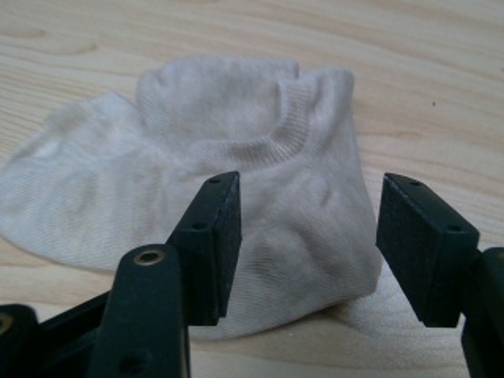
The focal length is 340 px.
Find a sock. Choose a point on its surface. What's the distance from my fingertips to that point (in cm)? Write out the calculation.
Where the fingertips would meet: pixel (310, 208), depth ≈ 11.2 cm
Sock: pixel (92, 191), depth ≈ 14.2 cm
Ahead = object depth − fingertip depth = 14.2 − 11.2 = 3.0 cm
Right of the fingertips ≈ -8.8 cm
Down from the fingertips ≈ -0.5 cm
Straight-line distance = √(ahead² + right² + down²) = √(3.0² + (-8.8)² + (-0.5)²) = 9.3 cm
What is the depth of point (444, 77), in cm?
18.7
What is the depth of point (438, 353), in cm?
12.4
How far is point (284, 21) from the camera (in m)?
0.203
